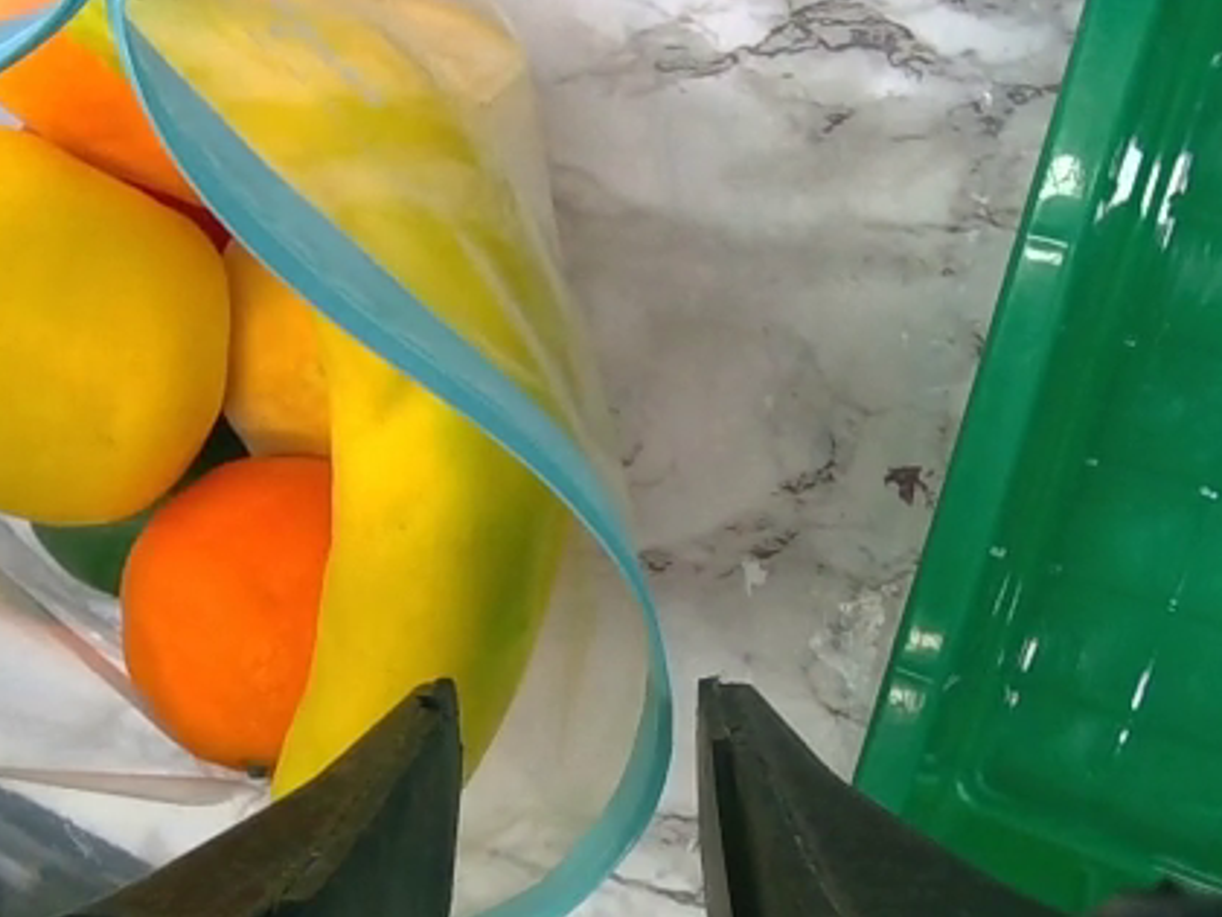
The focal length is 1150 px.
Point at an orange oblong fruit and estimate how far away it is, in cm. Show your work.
Position in the image: (222, 583)
Edges: (199, 754), (240, 460)
Size in pixels = √((240 − 199)² + (754 − 460)²) = 297 px
Physical size ≈ 6.3 cm
Depth = focal length × physical size / size in pixels = 1150 × 6.3 / 297 = 24.4 cm
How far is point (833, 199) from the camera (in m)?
0.27
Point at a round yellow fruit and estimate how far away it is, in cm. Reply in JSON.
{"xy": [21, 321], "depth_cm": 20.5}
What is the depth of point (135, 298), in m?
0.21
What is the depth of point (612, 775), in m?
0.33
